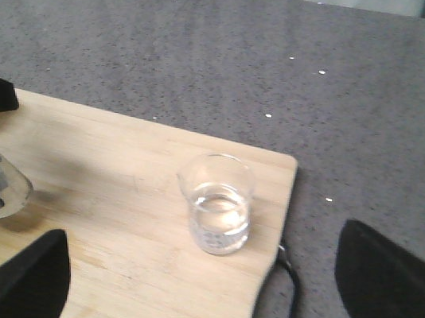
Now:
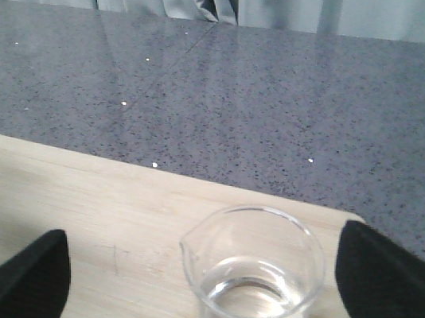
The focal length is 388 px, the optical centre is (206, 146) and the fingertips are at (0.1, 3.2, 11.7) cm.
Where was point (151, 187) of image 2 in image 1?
[154, 136]
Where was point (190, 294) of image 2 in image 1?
[183, 204]
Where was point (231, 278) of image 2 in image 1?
[207, 195]
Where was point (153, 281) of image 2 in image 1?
[160, 196]
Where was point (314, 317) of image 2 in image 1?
[256, 217]
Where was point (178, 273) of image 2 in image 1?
[176, 191]
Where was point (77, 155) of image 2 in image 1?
[99, 111]
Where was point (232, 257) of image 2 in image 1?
[207, 182]
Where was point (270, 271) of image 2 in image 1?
[227, 188]
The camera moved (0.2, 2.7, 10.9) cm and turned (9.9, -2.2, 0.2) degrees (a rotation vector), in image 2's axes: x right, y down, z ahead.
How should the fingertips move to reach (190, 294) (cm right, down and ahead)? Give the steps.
Same point in image 1: (183, 204)
Lens distortion: small
Corrected for the turn = (183, 204) rotated by (-9.9, 2.2, -0.2) degrees = (198, 275)
Parallax in y = 275 - 294 = -19 px
Pixels from centre = 275 - 146 = 129 px
Depth = (focal length × move down - pixels from centre × move ahead) / parallax = (388 × 2.7 - 129 × 10.9) / (-19) = (1047.6 - 1406.1) / (-19) = -358.5 / (-19) = 18.9 cm
Right of the camera = (x - centre x) × depth / focal length = (190 - 206) × 18.9 / 388 = -0.8 cm
Down from the camera = (y - centre y) × depth / focal length = (294 - 146) × 18.9 / 388 = 7.2 cm
Offset = (right, down, depth) - fingertips = (-0.8, 7.2, 18.9) - (0.1, 3.2, 11.7) = (-0.9, 4.0, 7.2) cm
Between the fingers? no
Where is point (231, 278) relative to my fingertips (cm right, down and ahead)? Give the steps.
Same point in image 1: (207, 195)
Lens distortion: small, but the shift is too small to rely on once the turn is undone
Depth ≈ 16.9 cm
Right of the camera = (x - centre x) × depth / focal length = (231 - 206) × 16.9 / 388 = 1.1 cm
Down from the camera = (y - centre y) × depth / focal length = (278 - 146) × 16.9 / 388 = 5.7 cm
Offset = (right, down, depth) - fingertips = (1.1, 5.7, 16.9) - (0.1, 3.2, 11.7) = (1.0, 2.5, 5.2) cm
Between the fingers? no
